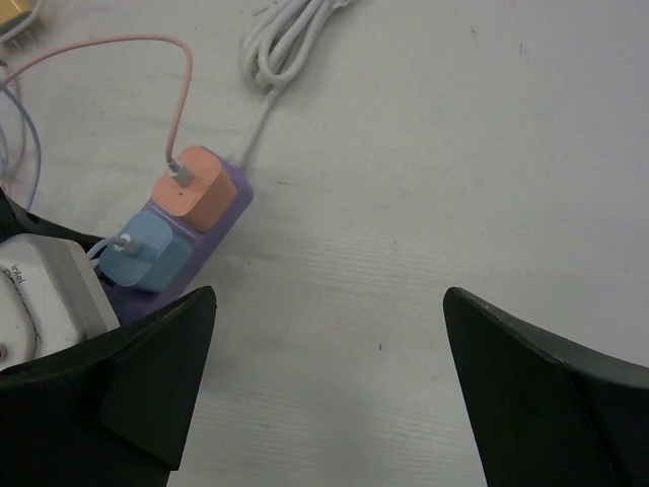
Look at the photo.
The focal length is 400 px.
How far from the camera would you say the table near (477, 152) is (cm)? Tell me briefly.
I'd say 30.9 cm.

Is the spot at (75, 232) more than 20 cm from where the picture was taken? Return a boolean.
True

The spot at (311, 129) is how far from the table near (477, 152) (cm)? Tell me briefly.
Around 13.0 cm, point to point.

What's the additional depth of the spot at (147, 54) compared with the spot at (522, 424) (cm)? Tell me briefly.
By about 23.8 cm.

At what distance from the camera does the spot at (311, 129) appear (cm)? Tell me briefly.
About 31.4 cm from the camera.

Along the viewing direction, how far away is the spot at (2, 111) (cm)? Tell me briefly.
31.8 cm or so.

